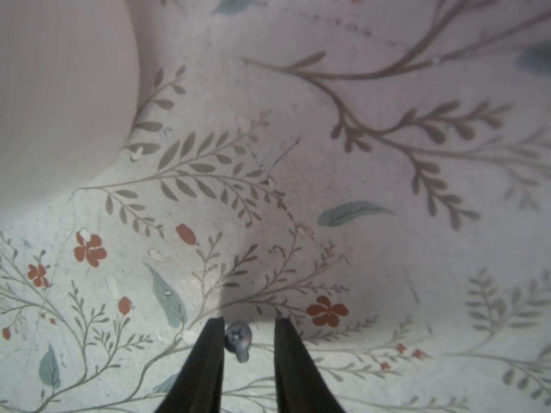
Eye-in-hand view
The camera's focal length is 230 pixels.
From the lens, the small screw is about 10 centimetres away.
